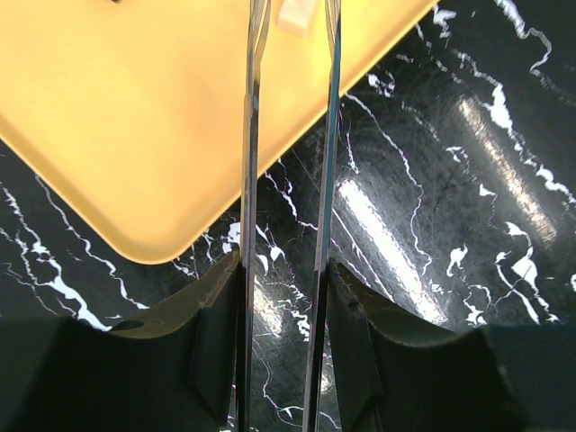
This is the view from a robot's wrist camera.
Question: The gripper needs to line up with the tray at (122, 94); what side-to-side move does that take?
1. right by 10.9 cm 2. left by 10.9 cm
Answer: 2.

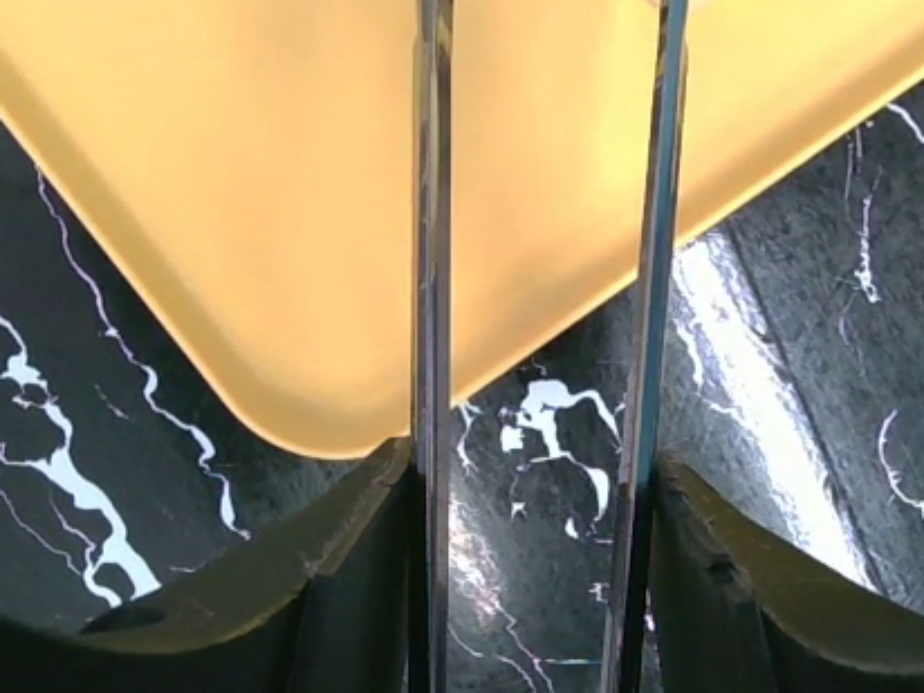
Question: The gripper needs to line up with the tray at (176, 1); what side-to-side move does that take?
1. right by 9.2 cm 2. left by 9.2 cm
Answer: 2.

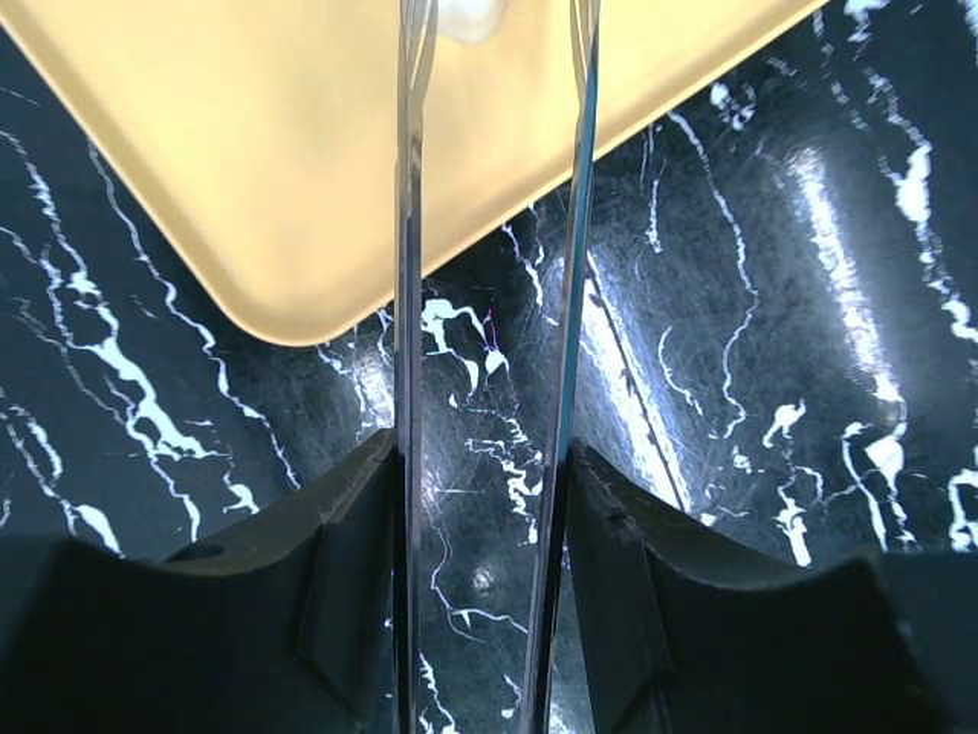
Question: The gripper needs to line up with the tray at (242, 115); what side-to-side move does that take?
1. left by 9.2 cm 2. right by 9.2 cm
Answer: 1.

